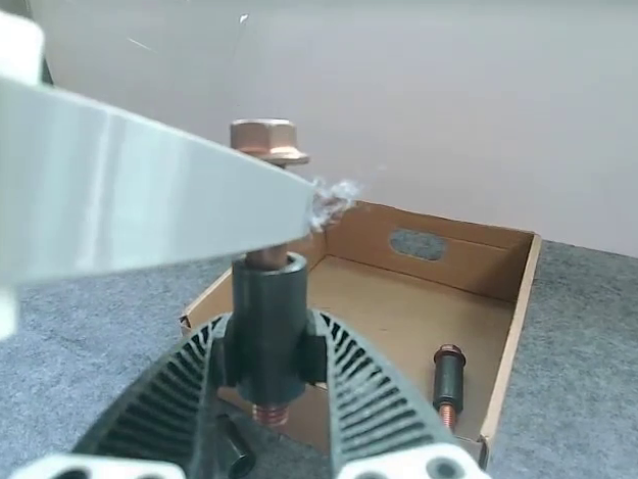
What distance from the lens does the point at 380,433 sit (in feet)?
0.273

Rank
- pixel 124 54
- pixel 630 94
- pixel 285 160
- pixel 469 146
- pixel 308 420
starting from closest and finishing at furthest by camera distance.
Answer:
pixel 285 160
pixel 308 420
pixel 630 94
pixel 469 146
pixel 124 54

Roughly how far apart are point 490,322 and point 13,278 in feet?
1.110

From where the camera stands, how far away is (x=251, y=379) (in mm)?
115

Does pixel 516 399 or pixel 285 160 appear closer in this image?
pixel 285 160

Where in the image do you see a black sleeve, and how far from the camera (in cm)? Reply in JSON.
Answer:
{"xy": [267, 320], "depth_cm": 11.1}

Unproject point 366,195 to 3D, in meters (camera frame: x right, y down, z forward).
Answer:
(0.053, -0.049, 0.507)

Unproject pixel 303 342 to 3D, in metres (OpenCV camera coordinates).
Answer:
(-0.004, 0.026, 0.118)

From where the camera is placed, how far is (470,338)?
33.0cm

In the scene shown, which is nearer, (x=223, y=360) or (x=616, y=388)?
(x=223, y=360)

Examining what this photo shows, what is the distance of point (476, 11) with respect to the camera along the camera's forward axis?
1.192ft

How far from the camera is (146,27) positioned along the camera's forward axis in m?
0.532

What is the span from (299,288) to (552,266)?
0.339 meters

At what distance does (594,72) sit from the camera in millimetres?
346

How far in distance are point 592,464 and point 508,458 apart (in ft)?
0.144

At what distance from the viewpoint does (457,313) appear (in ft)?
1.157

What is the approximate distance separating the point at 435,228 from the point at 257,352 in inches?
10.83

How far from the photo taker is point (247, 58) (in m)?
0.489

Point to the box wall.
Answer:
[510, 298]
